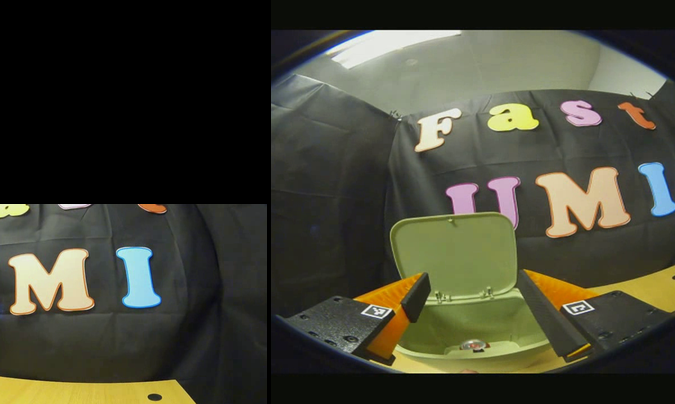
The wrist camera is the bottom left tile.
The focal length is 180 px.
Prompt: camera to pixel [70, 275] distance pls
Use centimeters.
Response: Its depth is about 67.3 cm.

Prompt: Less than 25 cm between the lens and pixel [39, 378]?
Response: no

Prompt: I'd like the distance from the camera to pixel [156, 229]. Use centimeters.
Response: Roughly 77.4 cm from the viewpoint.

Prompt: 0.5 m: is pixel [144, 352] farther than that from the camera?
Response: yes

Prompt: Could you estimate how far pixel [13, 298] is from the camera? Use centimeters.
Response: I'd say 62.4 cm.

